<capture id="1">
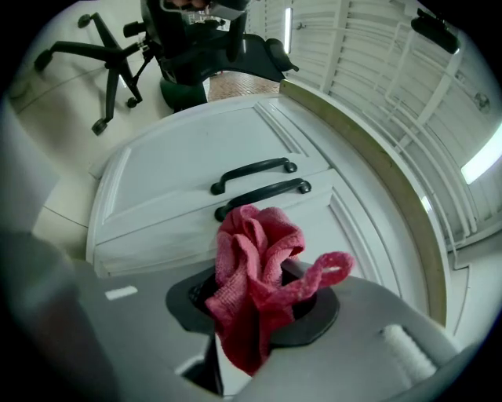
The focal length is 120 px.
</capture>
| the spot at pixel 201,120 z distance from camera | 9.6 in |
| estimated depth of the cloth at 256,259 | 3.1 in |
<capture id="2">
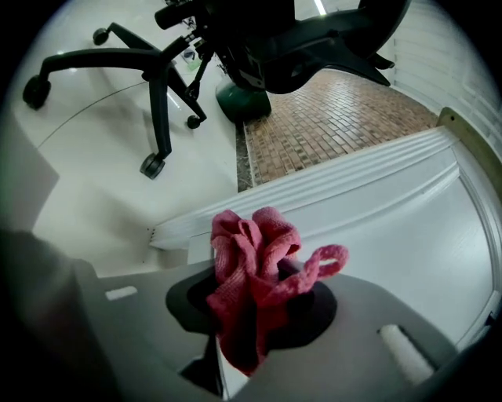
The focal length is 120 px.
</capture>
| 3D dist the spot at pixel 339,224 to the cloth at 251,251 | 3.5 in |
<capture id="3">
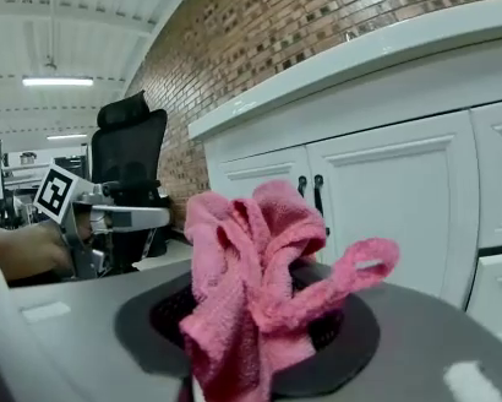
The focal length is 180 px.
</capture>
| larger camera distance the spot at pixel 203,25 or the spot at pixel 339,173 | the spot at pixel 203,25 |
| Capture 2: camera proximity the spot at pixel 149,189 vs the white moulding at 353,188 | the white moulding at 353,188 |
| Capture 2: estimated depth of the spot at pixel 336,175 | 4.8 in |
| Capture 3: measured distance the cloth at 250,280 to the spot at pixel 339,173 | 12.1 in |
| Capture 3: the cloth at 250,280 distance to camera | 3.4 in |
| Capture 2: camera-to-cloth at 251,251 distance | 3.2 in |
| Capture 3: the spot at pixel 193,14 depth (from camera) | 42.0 in |
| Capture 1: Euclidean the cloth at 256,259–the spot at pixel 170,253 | 4.2 in |
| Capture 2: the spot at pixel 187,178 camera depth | 16.6 in |
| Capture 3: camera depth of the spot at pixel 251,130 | 17.1 in |
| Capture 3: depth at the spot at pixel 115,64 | 86.4 in |
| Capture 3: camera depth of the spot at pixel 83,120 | 120.7 in |
